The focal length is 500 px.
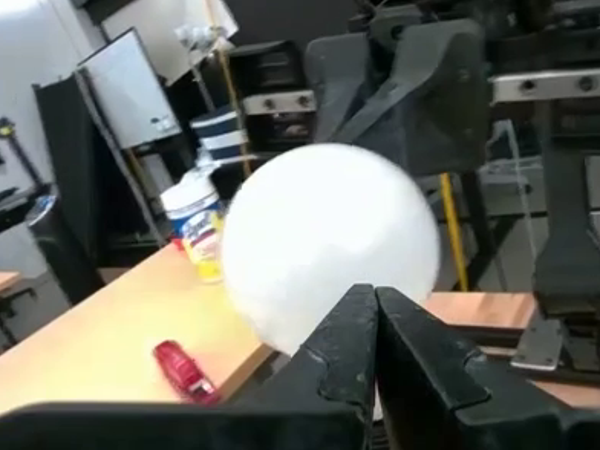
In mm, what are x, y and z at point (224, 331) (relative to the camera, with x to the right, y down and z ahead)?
(-126, 178, 836)

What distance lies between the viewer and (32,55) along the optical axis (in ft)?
9.916

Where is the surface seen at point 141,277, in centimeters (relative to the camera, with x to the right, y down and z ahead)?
(-39.2, 13.1, 124.3)

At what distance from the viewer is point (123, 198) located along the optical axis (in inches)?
132.67

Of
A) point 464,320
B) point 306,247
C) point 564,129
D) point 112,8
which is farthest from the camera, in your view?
point 112,8

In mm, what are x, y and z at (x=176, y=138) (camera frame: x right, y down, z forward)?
(-715, -504, 2914)

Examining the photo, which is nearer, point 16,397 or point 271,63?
point 271,63

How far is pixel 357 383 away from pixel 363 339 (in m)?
0.014

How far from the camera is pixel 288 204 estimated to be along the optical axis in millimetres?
131

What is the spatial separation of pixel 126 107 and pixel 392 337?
123.52 inches

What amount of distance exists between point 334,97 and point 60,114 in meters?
3.321

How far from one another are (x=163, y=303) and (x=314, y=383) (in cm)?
102.5

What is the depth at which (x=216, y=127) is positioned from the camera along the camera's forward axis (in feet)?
6.386

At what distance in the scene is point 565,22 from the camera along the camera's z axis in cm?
19.0

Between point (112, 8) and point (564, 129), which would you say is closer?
point (564, 129)

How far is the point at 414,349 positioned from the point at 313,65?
6.33 inches

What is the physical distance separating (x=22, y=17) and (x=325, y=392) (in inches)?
139.88

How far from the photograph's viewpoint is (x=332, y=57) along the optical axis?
7.96 inches

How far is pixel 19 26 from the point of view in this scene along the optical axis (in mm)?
2964

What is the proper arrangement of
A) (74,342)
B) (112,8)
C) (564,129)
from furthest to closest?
(112,8) > (74,342) > (564,129)

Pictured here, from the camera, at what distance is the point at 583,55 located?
187 millimetres

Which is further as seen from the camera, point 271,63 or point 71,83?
point 71,83

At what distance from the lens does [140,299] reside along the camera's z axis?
1114 millimetres
